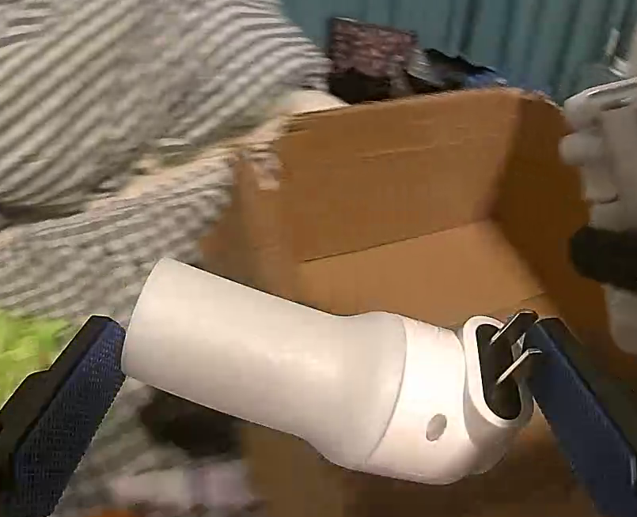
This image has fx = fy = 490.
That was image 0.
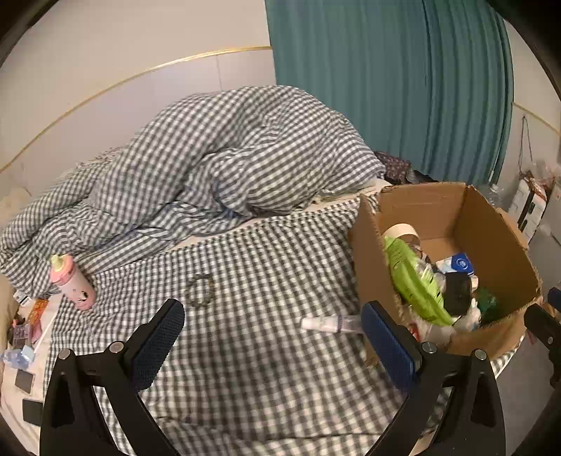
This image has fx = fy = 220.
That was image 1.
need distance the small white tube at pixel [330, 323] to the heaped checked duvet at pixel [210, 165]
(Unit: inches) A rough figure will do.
16 inches
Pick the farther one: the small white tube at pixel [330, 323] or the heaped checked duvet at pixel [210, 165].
the heaped checked duvet
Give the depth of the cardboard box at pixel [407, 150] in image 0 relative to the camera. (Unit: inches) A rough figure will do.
15 inches
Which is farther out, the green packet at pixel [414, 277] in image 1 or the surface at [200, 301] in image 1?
the surface at [200, 301] in image 1
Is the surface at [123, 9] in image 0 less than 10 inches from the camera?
no
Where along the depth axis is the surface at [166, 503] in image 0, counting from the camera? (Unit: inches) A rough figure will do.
11 inches
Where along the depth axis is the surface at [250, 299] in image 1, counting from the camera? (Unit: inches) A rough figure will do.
15 inches
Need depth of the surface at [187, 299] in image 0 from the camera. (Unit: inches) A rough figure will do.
4 inches
